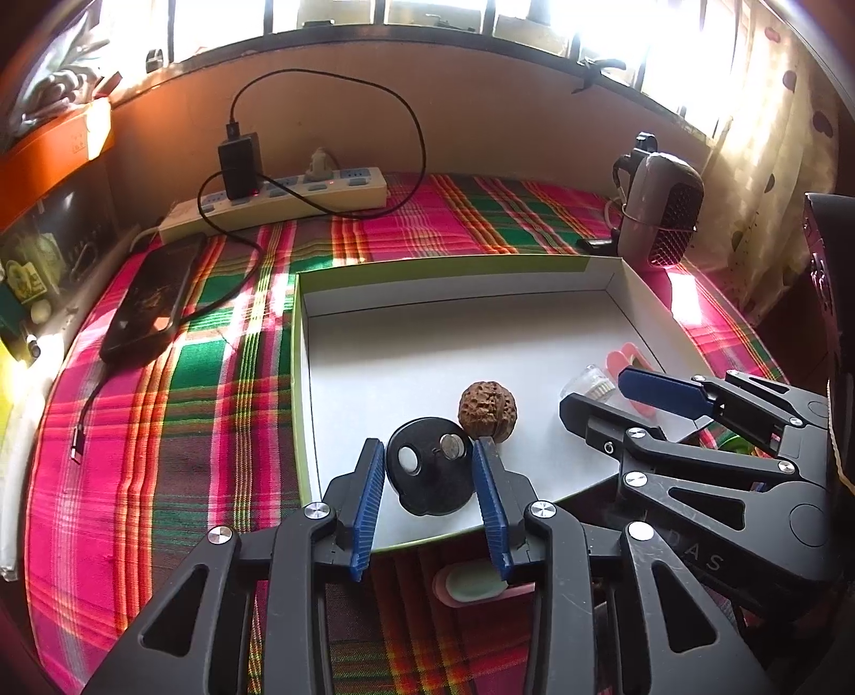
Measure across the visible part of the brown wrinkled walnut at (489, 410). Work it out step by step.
Actual size: about 2.7 cm
Endpoints: (459, 406), (517, 415)
Size in the image = sqrt((517 - 459)^2 + (415 - 406)^2) = 59 px
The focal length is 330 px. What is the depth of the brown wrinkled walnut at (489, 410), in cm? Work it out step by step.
Distance = focal length * actual size / size in the image = 330 * 2.7 / 59 = 15.1 cm
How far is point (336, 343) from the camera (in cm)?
18.4
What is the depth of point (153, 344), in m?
0.165
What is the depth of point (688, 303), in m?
0.272
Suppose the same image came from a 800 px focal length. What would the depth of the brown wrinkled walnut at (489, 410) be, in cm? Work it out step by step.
Distance = focal length * actual size / size in the image = 800 * 2.7 / 59 = 36.6 cm
